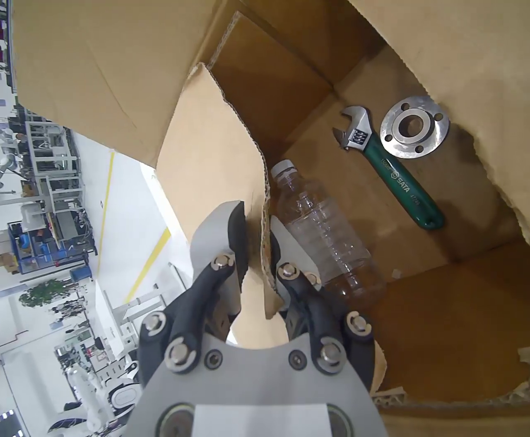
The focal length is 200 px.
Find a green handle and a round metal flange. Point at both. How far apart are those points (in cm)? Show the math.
Green handle: pixel (409, 193), depth ≈ 19.0 cm
Round metal flange: pixel (402, 145), depth ≈ 18.4 cm
Difference in the image plane ≈ 4.7 cm
Depth difference = 19.0 - 18.4 = 0.6 cm
Straight-line distance = √(difference in the image plane² + depth difference²) = √(4.7² + 0.6²) = 4.7 cm
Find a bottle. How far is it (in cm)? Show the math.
Position in the image: (350, 277)
Opposite edges: (280, 161), (366, 307)
Size in pixels = √((366 - 280)² + (307 - 161)²) = 169 px
Physical size ≈ 18.5 cm
Distance = focal length × physical size / size in pixels = 200 × 18.5 / 169 = 21.9 cm
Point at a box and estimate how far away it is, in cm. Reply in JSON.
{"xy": [127, 79], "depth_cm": 13.9}
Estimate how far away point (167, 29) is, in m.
0.116
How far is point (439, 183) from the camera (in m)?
0.178
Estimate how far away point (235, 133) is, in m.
0.121
